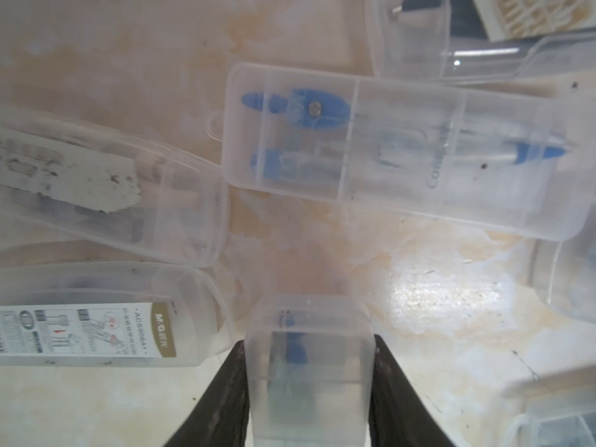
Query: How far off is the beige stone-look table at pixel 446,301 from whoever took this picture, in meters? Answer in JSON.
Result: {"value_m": 0.107}
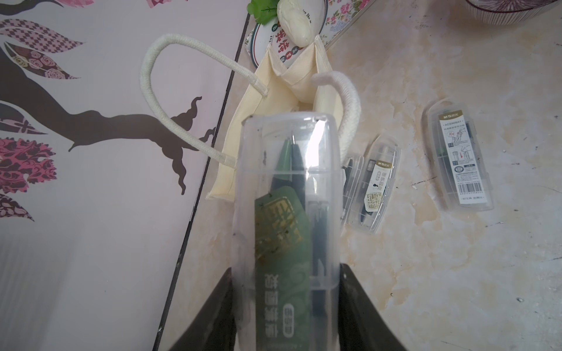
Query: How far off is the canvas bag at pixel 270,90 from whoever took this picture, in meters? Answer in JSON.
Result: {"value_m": 0.308}
